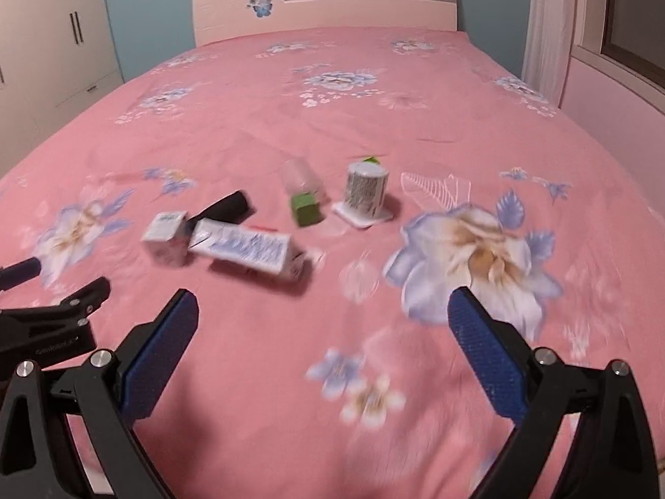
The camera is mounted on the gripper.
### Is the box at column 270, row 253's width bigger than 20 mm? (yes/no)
yes

